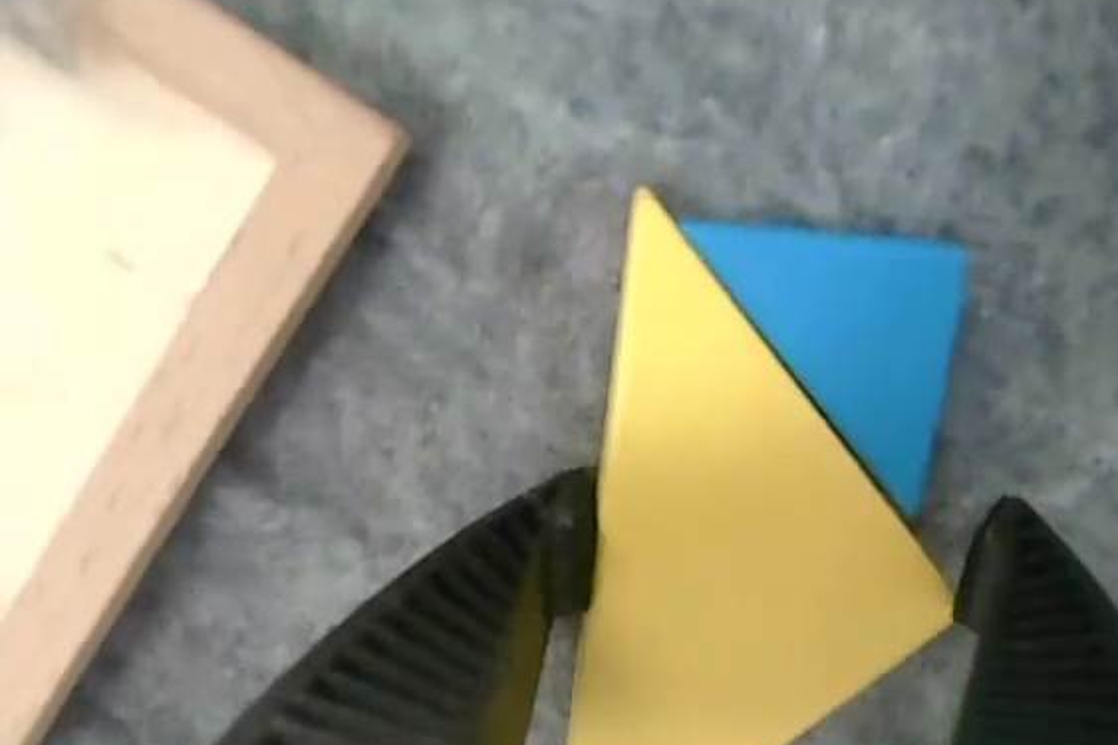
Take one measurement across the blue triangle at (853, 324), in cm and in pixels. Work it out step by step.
Physical span ≈ 5.4 cm
Endpoints: (792, 373), (956, 244)
Apparent span = √((956 - 792)² + (373 - 244)²) = 209 px
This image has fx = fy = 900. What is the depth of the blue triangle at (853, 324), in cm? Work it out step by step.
Distance = focal length · physical span / apparent span = 900 · 5.4 / 209 = 23.3 cm
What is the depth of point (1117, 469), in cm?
25.9
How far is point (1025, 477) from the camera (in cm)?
25.8
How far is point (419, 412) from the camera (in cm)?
24.7
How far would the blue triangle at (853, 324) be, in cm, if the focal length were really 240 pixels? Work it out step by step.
Distance = focal length · physical span / apparent span = 240 · 5.4 / 209 = 6.2 cm
